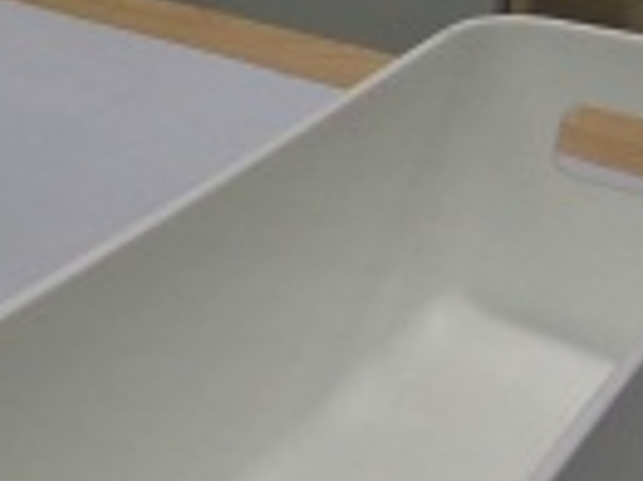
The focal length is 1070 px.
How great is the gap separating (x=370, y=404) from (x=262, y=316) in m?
0.06

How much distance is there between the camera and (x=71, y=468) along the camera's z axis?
0.698ft

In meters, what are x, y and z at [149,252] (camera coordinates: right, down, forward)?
(-0.035, 0.002, 0.215)

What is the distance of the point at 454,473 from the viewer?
290 millimetres

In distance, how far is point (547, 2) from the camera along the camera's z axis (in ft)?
5.38

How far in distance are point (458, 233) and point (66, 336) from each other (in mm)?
165

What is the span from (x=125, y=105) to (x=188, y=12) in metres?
0.18

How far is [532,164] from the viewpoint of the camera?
0.32 m

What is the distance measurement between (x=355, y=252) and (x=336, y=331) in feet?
0.07

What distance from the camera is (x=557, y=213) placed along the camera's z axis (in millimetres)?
325

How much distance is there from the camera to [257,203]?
245 mm

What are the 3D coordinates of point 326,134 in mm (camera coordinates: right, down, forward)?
(0, -25, 262)

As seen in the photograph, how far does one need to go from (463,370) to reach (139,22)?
1.250ft

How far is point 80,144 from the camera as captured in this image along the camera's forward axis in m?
0.46

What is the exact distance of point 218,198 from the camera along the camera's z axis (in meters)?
0.23

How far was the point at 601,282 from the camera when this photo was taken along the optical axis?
1.077 ft

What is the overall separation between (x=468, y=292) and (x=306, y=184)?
102mm

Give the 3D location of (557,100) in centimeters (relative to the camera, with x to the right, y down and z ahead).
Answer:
(6.2, -3.7, 31.3)
